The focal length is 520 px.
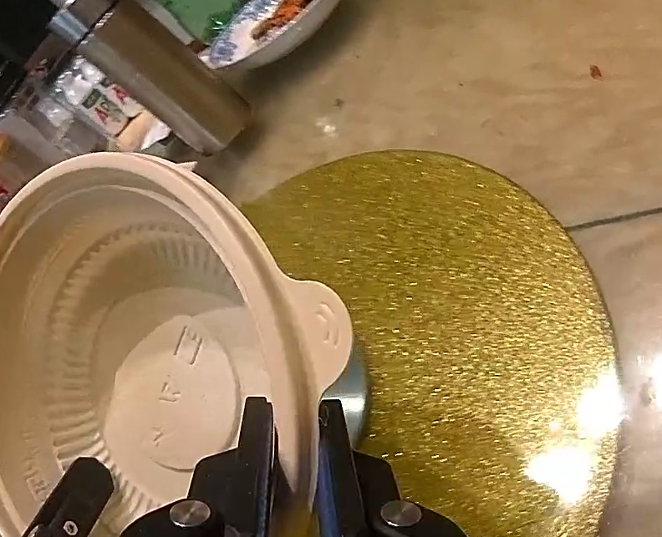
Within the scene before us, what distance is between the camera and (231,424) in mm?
157

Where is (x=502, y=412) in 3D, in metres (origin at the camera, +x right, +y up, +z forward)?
(0.065, -0.053, 0.180)

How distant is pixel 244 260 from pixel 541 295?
0.435 feet

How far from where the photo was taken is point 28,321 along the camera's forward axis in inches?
6.63

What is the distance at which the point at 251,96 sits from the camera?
1.619 feet

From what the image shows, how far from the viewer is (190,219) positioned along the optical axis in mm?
126

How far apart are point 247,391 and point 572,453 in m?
0.11

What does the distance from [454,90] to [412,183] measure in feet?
0.31

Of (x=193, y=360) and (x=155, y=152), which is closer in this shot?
(x=193, y=360)

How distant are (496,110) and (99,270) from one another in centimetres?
23.6

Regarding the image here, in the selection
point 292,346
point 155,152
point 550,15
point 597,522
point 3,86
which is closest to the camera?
point 292,346

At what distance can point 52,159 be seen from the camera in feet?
1.34

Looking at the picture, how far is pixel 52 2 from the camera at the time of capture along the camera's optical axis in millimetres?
1124

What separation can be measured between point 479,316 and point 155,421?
0.13 meters

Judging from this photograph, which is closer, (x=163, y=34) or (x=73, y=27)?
(x=73, y=27)

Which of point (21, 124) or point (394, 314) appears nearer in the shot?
point (394, 314)

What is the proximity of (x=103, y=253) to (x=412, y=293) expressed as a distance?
135 millimetres

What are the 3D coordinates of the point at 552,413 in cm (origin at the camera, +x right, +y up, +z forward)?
(8.0, -5.1, 16.7)

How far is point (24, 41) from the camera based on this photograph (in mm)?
1233

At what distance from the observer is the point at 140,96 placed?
38.9 cm

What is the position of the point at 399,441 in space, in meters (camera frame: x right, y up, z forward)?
(0.028, -0.069, 0.199)

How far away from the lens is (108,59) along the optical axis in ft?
1.17

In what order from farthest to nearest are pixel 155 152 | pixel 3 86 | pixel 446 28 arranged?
pixel 155 152 → pixel 3 86 → pixel 446 28
